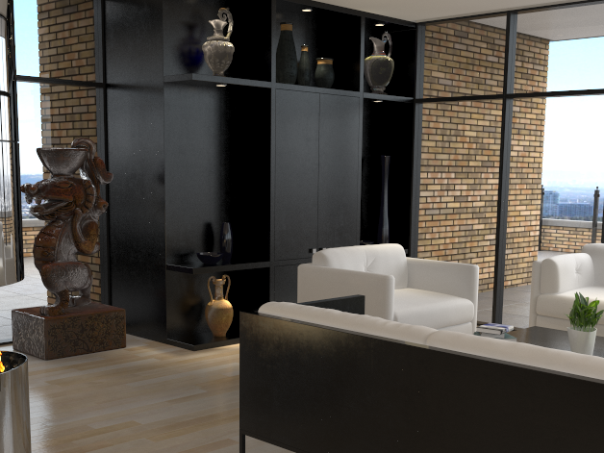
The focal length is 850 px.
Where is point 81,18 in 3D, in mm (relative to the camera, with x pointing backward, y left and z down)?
(-6993, 1755, -1643)

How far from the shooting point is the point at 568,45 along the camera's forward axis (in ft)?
23.0

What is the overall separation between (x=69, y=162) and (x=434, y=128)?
3.41 meters

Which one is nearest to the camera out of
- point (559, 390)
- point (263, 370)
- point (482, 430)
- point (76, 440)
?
point (559, 390)

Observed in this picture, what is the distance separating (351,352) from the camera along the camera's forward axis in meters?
3.36

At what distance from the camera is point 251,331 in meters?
3.80

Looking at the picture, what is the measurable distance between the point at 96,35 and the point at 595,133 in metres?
4.10

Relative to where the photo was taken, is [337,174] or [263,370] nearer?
[263,370]

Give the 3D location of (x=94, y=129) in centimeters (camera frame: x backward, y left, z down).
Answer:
(-712, 170, -79)

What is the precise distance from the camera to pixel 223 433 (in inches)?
175

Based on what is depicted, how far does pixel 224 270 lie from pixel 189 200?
0.64 metres

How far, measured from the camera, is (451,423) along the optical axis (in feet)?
9.91

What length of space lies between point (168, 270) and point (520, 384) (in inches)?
167

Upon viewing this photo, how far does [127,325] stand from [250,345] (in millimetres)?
3487

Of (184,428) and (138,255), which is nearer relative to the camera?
(184,428)

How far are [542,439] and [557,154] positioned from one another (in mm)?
4718

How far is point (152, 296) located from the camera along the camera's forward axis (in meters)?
6.78

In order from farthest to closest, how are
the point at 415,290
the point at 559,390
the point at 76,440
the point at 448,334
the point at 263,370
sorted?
the point at 415,290 > the point at 76,440 > the point at 263,370 > the point at 448,334 > the point at 559,390

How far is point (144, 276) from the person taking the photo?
6.84 meters

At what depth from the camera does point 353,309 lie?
4323 millimetres

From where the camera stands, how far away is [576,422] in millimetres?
2665

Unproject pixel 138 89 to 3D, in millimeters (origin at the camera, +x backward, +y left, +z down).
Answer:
(-6778, 1275, -1055)

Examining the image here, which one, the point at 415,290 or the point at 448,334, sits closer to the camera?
the point at 448,334
